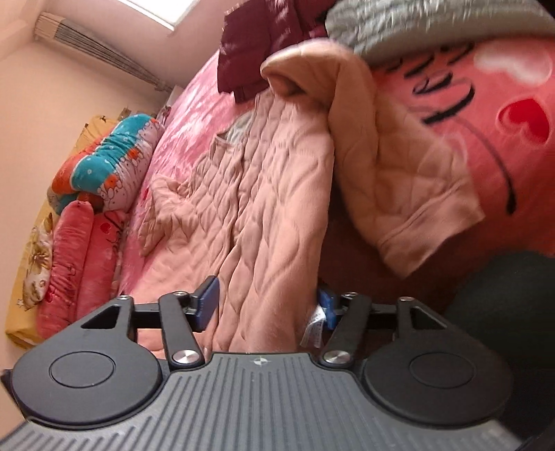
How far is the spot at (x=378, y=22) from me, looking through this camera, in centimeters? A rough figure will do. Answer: ~24 centimeters.
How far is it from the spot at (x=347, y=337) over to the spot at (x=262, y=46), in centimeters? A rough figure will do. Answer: ~57 centimeters.
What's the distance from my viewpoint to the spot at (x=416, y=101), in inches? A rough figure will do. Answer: ~9 inches.
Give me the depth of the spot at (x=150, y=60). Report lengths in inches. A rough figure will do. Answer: ~80 inches.
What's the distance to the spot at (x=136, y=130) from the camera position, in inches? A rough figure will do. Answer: ~49 inches.
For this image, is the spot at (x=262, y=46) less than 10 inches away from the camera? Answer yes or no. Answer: No.
